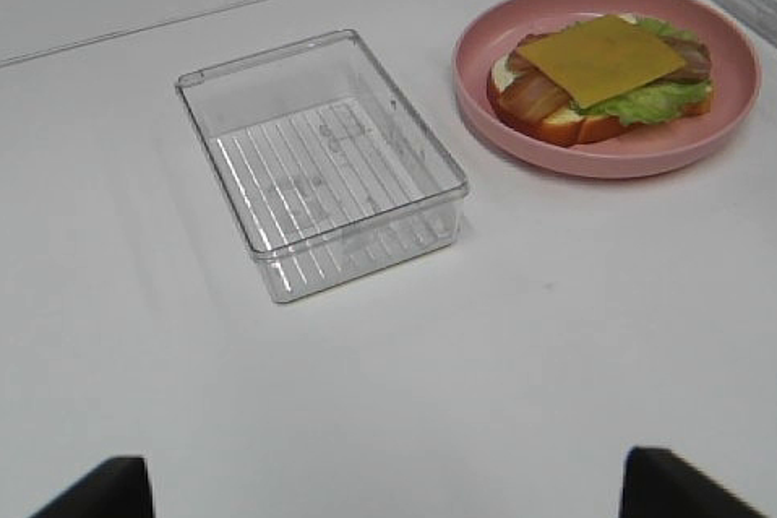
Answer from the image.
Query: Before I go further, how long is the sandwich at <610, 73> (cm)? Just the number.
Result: 15.3
